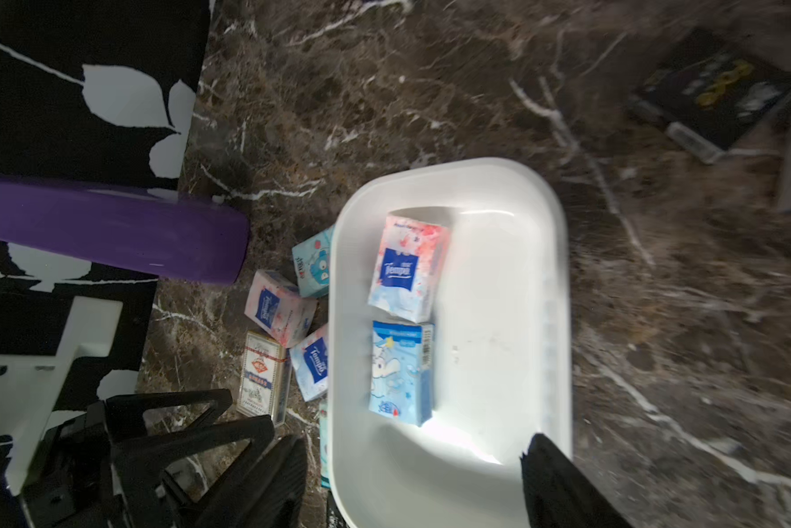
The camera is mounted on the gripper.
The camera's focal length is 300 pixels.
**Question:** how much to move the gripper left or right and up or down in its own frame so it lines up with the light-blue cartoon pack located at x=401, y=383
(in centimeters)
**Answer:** left: 0.8 cm; down: 9.0 cm

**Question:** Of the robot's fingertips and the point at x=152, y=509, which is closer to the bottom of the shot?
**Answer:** the point at x=152, y=509

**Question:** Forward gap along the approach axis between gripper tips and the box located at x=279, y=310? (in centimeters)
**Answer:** 19.5 cm

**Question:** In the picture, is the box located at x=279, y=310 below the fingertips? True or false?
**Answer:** false

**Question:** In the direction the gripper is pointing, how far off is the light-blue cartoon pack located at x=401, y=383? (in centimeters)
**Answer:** 11.4 cm

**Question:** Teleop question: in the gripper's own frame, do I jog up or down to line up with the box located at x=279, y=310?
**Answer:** down

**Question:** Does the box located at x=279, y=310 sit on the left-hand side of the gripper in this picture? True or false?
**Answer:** true

